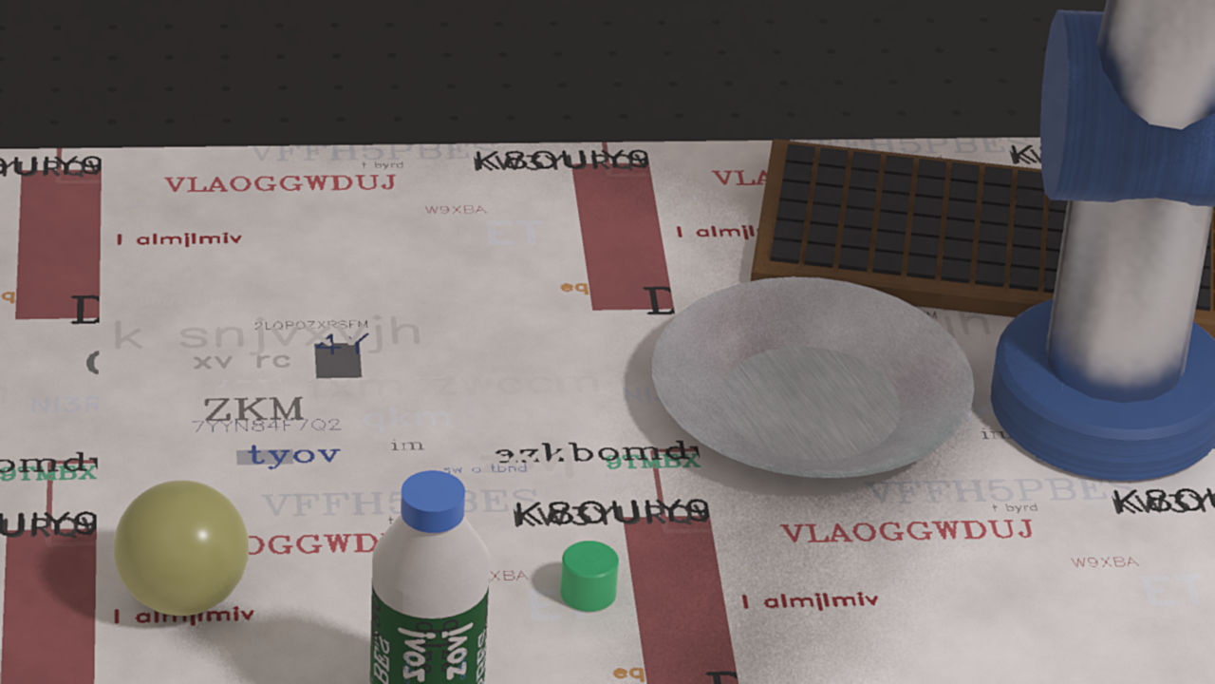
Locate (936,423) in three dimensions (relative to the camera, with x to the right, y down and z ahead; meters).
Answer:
(0.174, 0.043, 2.107)

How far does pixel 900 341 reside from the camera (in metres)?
2.165

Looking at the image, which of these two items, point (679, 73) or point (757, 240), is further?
point (679, 73)

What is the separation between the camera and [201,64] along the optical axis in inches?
156.28

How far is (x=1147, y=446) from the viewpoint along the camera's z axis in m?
2.083

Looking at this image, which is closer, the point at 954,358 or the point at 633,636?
the point at 633,636

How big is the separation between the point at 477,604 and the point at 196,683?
0.159 meters

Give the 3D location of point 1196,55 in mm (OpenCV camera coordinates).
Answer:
(286, -139, 1935)

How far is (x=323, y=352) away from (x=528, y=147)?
0.746 ft

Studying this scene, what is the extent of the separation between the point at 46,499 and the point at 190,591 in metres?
0.138

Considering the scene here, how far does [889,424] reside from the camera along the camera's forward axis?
2123 mm

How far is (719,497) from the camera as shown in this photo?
207.4 cm

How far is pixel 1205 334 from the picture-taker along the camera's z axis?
2148 mm

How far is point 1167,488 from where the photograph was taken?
2098 mm

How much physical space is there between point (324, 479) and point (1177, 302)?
1.481 feet

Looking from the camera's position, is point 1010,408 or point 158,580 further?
point 1010,408

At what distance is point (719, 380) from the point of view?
214.4 centimetres

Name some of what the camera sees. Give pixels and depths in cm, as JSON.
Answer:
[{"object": "plate", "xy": [813, 377], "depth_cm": 215.1}, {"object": "cylinder", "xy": [589, 576], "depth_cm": 198.4}]
